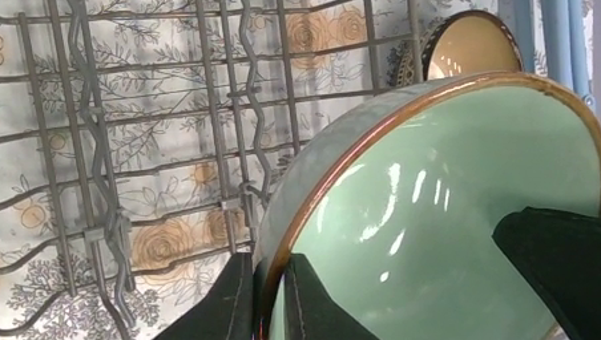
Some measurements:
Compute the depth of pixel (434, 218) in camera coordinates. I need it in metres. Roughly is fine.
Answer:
0.20 metres.
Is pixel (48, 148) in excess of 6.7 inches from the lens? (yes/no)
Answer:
yes
